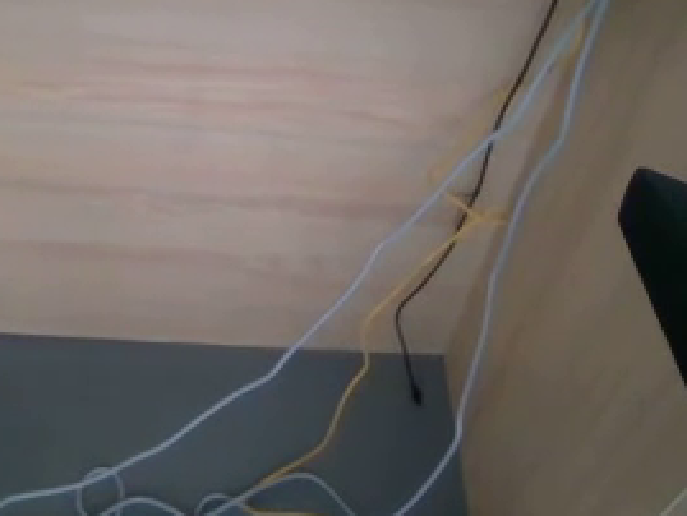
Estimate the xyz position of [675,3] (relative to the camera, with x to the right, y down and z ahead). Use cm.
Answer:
(28.6, -22.1, 78.0)

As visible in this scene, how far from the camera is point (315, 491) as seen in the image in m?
1.208

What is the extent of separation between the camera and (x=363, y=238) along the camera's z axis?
1.176 meters

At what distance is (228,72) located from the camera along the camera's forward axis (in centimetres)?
95.2

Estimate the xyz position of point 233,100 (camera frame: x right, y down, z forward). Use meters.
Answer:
(-0.125, -0.180, 0.982)

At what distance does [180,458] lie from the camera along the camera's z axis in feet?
3.949

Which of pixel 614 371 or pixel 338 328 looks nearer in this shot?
pixel 614 371

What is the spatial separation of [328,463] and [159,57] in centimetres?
62.0

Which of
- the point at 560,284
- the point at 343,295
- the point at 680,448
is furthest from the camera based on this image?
the point at 343,295

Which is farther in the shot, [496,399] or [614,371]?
[496,399]

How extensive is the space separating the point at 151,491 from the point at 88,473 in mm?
92

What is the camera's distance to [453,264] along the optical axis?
1.211 metres

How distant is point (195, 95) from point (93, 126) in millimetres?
130

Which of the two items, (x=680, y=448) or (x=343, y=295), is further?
(x=343, y=295)

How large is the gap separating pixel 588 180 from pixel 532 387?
26.0 centimetres

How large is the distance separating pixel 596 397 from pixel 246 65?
19.63 inches

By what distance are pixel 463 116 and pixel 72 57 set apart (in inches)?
17.80

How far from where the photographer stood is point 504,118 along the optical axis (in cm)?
102.5

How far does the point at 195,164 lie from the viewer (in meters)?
1.050

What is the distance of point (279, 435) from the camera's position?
4.104 ft

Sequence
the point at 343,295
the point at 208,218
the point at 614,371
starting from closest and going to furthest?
the point at 614,371 → the point at 208,218 → the point at 343,295

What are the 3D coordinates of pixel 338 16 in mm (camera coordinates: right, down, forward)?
(-5, -256, 913)

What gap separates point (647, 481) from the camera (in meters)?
0.800
